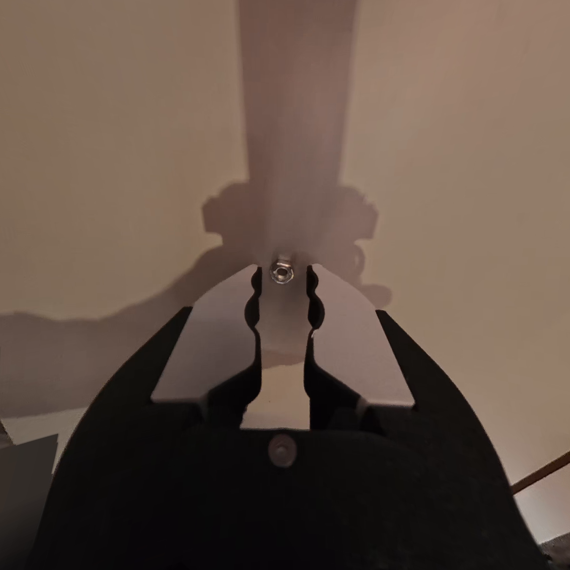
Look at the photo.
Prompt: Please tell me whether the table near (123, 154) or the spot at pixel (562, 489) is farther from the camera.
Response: The farther one is the spot at pixel (562, 489).

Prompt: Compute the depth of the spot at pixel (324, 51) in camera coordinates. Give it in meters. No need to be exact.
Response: 0.10 m.

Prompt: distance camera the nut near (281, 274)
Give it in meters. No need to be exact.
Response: It's about 0.16 m away.

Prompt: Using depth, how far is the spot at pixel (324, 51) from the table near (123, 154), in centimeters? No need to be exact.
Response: Around 11 cm.

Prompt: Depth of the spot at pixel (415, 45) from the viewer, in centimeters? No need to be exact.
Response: Approximately 10 cm.

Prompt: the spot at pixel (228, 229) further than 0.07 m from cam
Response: Yes

